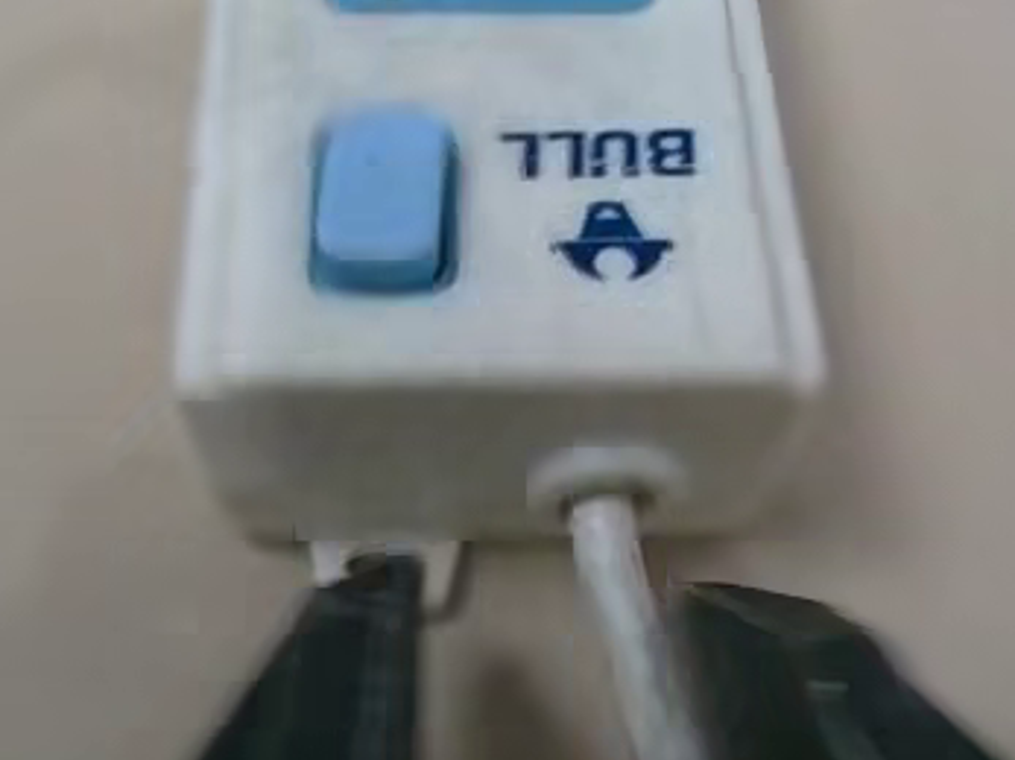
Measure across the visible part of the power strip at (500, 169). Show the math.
Physical size ≈ 5.8 cm
Endpoints: (194, 169), (788, 169)
Size in pixels = 788 - 194 = 594 px
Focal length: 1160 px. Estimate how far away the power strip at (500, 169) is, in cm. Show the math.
Distance = focal length × physical size / size in pixels = 1160 × 5.8 / 594 = 11.3 cm
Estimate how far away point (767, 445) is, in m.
0.11
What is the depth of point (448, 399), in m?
0.10
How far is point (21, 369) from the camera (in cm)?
14.0
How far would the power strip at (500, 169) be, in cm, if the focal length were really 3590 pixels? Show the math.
Distance = focal length × physical size / size in pixels = 3590 × 5.8 / 594 = 35.1 cm
